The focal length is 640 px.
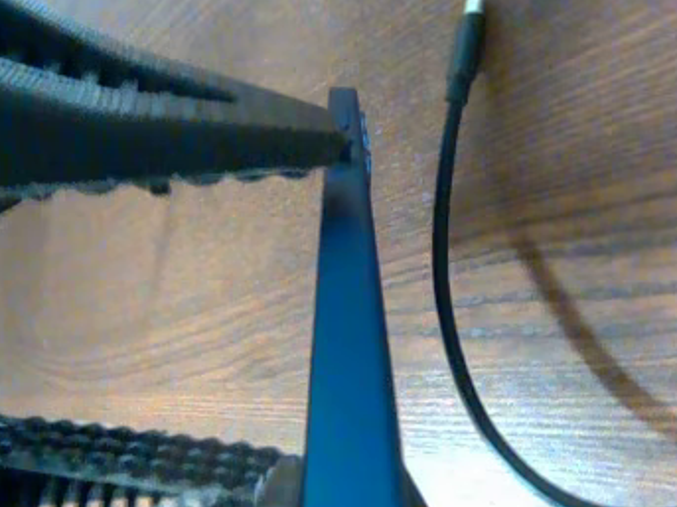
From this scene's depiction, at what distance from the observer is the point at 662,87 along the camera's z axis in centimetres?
14.7

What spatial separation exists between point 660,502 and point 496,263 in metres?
0.074

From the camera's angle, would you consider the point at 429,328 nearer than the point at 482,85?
No

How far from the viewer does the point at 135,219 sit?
0.393m

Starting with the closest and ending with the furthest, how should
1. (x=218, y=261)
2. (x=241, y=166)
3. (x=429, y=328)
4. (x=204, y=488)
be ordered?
(x=241, y=166)
(x=204, y=488)
(x=429, y=328)
(x=218, y=261)

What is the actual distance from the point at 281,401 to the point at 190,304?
3.56 inches

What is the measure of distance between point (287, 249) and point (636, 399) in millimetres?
152

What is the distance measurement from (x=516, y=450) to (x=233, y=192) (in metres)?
0.176

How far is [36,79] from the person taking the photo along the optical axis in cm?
6.7

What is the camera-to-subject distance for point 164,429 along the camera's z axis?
14.65 inches

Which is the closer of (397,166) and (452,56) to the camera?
(452,56)

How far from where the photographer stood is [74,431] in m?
0.139

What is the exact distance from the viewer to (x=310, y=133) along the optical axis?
91mm

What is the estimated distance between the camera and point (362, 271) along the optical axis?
0.332 feet

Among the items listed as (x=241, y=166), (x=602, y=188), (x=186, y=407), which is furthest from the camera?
(x=186, y=407)

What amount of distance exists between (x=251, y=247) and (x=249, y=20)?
3.95 inches

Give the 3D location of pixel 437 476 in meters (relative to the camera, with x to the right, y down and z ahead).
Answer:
(0.032, 0.073, 0.209)

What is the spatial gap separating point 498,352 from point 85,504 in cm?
11.6

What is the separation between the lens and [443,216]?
0.186m

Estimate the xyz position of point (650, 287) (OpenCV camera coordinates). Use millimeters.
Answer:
(75, 8, 152)

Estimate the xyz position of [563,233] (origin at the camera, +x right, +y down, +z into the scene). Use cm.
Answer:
(6.0, -0.5, 16.9)

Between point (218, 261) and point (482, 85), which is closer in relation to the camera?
point (482, 85)

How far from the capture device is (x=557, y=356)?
0.564 ft
